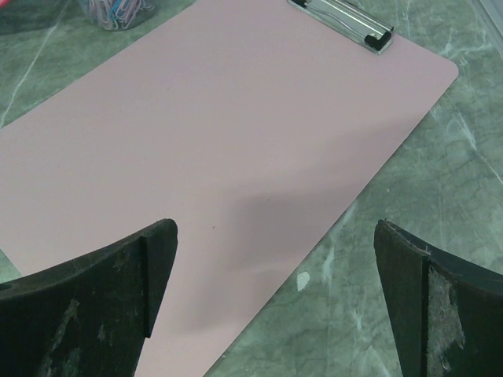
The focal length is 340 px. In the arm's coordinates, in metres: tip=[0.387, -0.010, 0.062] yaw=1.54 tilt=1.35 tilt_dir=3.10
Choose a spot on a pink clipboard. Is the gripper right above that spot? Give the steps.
Pink clipboard: at (229, 131)
Going straight down, the gripper lands at: (275, 263)
Offset right in the image ≈ -0.035 m
Offset up in the image ≈ 0.093 m
Image right, in the arm's axes = (cos(yaw), sin(yaw)) = (cos(1.54), sin(1.54)) = (0.031, 1.000)
Image up, in the arm's axes = (-sin(yaw), cos(yaw)) = (-1.000, 0.031)
Move = offset right × image right + offset up × image up = -0.035 × (0.031, 1.000) + 0.093 × (-1.000, 0.031) = (-0.094, -0.032) m
New position = tip + move = (0.387, -0.010) + (-0.094, -0.032) = (0.293, -0.042) m
Distance to move = √((-0.094)² + (-0.032)²) = 0.099 m
Lined up (within 0.02 m)? 0.099 ≥ 0.02, so no
